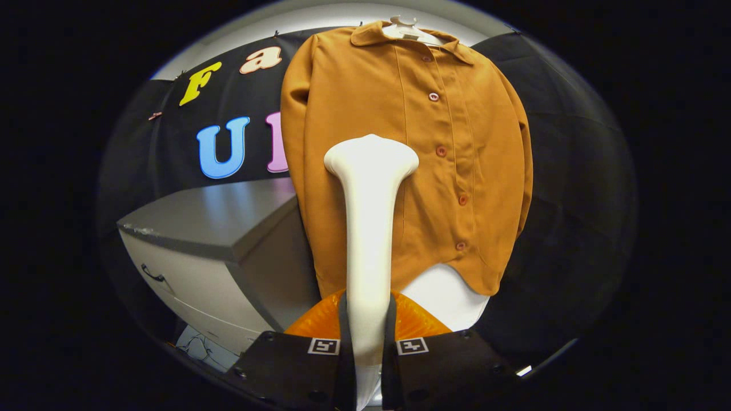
Given the shirt at (438, 175) and the grey cabinet at (217, 251), the farther one from the lens is the shirt.
From where the picture was taken, the surface at (252, 217) is about 6.1 in away.
From where the picture was taken, the surface at (493, 266) is about 12.1 in away.
Between the surface at (433, 225) and the surface at (368, 312), the greater distance from the camera belongs to the surface at (433, 225).
The photo places the surface at (469, 335) at a depth of 2.4 in.
Relative to the camera, the surface at (323, 209) sits at a depth of 9.2 in.
The camera is separated from the surface at (236, 111) by 23.0 in.
